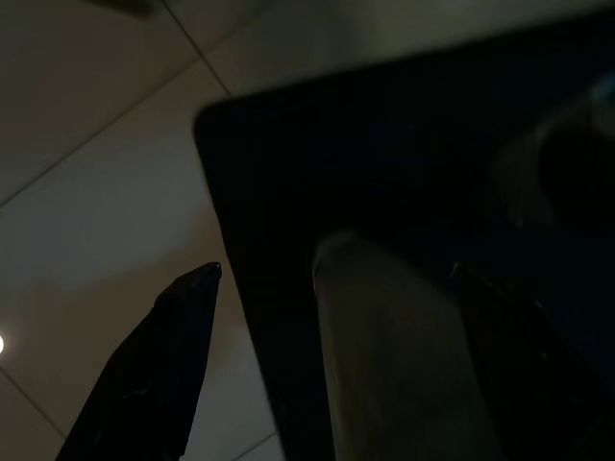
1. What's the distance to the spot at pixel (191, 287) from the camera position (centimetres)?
9.0
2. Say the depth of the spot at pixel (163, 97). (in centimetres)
56.5
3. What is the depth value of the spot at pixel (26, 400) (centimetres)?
63.3
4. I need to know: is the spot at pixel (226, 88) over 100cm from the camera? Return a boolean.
False
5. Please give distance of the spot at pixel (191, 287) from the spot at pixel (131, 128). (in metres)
0.558
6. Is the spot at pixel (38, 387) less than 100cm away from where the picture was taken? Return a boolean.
True
